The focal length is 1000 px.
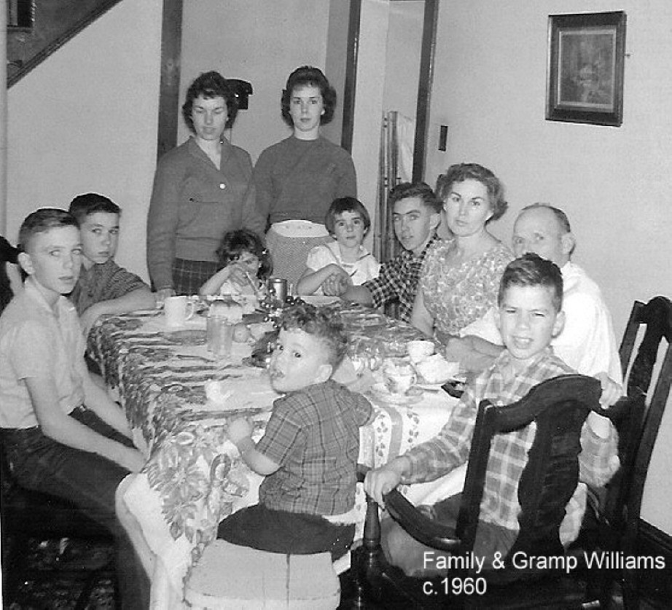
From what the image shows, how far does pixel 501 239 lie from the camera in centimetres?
425

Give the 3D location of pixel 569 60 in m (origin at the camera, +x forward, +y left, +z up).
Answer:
(3.75, -0.87, 0.91)

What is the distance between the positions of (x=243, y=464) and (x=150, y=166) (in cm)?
305

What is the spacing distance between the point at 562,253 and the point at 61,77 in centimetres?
286

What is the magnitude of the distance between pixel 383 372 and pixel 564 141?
62.7 inches

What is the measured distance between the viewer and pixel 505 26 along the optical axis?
421 cm

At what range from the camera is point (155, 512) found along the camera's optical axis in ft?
7.06

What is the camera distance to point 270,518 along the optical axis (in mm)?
2143

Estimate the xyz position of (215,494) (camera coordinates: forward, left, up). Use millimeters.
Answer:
(2188, 264, -414)

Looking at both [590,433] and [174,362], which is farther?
[174,362]

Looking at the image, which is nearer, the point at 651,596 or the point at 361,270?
the point at 651,596

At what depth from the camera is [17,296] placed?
259 cm

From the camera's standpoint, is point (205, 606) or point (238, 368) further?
point (238, 368)

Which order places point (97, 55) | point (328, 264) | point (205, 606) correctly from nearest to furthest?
1. point (205, 606)
2. point (328, 264)
3. point (97, 55)

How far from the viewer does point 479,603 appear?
2100 millimetres

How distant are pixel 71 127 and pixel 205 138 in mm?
1113

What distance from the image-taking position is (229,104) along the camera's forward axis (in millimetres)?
4031

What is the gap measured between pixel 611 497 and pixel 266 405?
82 cm

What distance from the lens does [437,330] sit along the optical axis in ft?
10.9

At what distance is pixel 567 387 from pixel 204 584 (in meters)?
0.80

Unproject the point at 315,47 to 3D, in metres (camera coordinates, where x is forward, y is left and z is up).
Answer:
(5.66, 0.12, 1.46)

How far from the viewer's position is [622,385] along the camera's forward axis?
3029 millimetres

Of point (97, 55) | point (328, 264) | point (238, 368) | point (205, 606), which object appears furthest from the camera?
point (97, 55)
